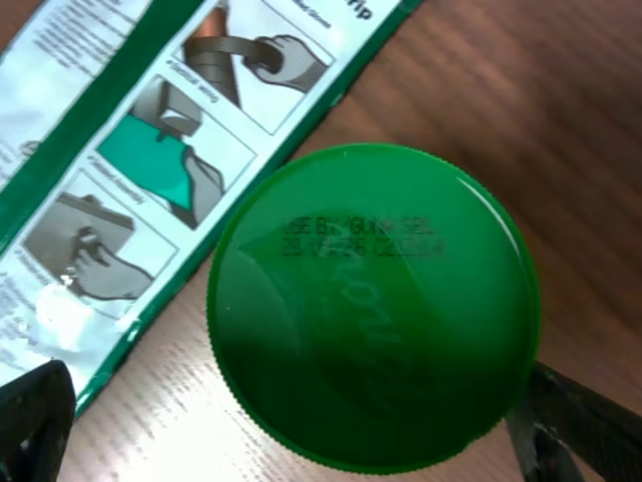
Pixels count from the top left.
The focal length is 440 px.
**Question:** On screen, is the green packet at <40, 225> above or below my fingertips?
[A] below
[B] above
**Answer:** B

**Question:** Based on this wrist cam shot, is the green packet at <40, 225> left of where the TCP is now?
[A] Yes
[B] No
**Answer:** A

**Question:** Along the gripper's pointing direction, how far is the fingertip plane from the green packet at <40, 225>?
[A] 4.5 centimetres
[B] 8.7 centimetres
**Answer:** B

